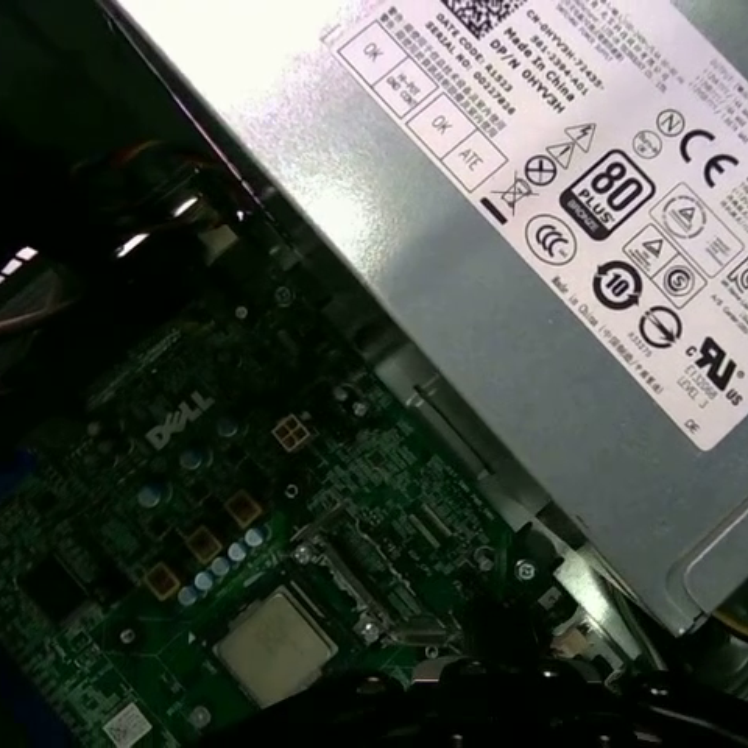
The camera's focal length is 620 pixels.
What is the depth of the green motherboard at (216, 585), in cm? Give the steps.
Actual size ≈ 15.9 cm
Edge pixels: (58, 712), (418, 424)
Apparent size = √((418 - 58)² + (712 - 424)²) = 461 px
Depth = focal length · actual size / apparent size = 620 · 15.9 / 461 = 21.4 cm
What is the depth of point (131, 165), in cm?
17.0
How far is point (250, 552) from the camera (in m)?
0.216
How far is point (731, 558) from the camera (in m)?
0.082
